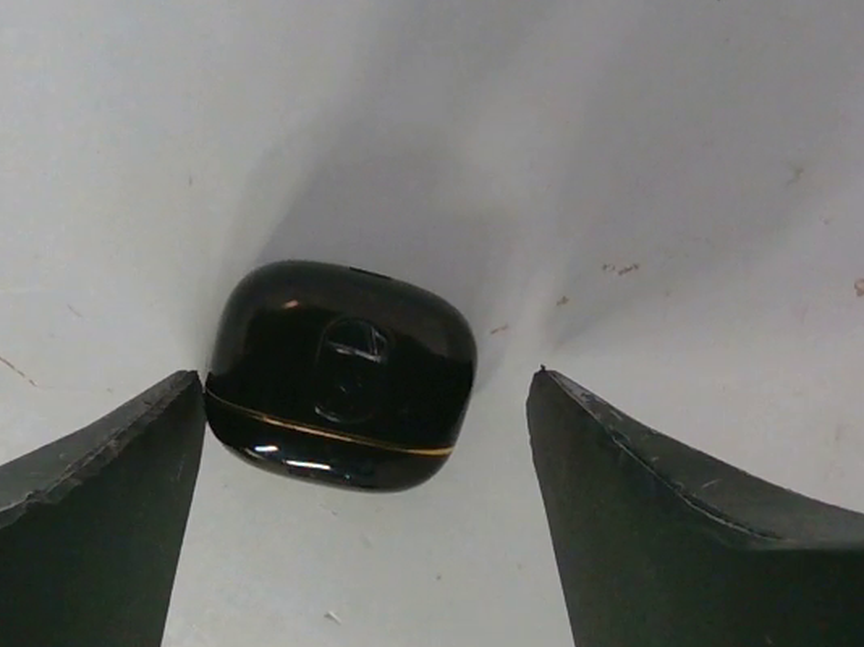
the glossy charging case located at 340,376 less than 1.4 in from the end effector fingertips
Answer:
yes
